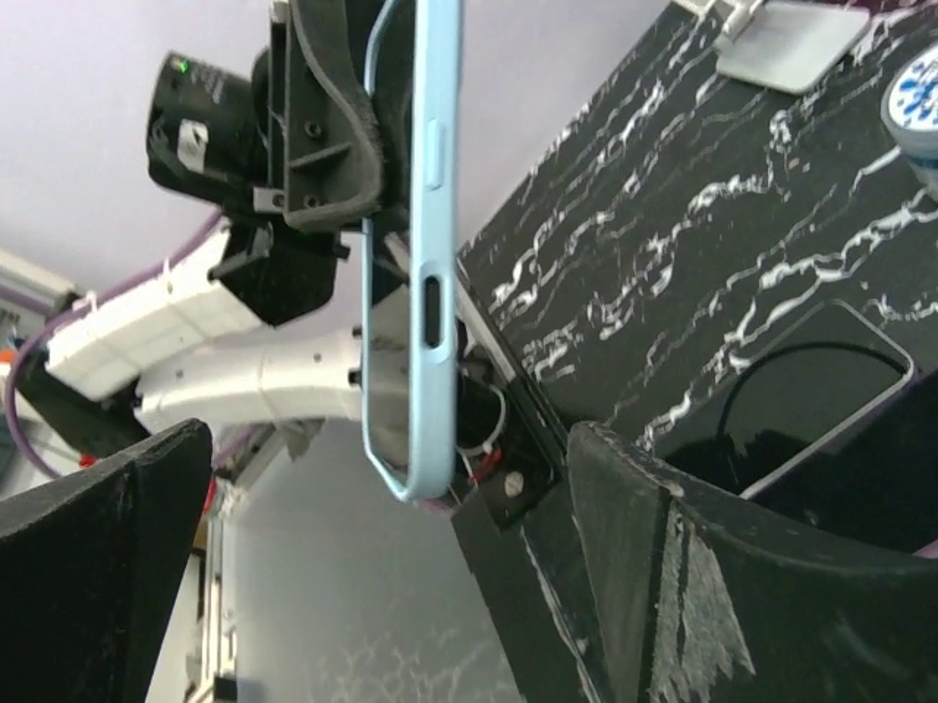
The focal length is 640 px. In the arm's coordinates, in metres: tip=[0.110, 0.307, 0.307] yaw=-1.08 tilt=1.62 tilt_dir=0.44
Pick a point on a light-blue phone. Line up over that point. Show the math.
Light-blue phone: at (421, 479)
Going straight down, the gripper lands at: (890, 679)
Error right in the image ≈ -0.012 m
Error up in the image ≈ 0.002 m
Image right, in the arm's axes = (cos(yaw), sin(yaw)) = (cos(-1.08), sin(-1.08)) = (0.471, -0.882)
Image up, in the arm's axes = (-sin(yaw), cos(yaw)) = (0.882, 0.471)
Move = error right × image right + error up × image up = -0.012 × (0.471, -0.882) + 0.002 × (0.882, 0.471) = (-0.004, 0.012) m
Goal = tip + move = (0.110, 0.307) + (-0.004, 0.012) = (0.106, 0.319) m
Distance to move = √((-0.004)² + 0.012²) = 0.013 m
Lined up to begin with (within 0.02 m)? 0.013 < 0.02, so yes
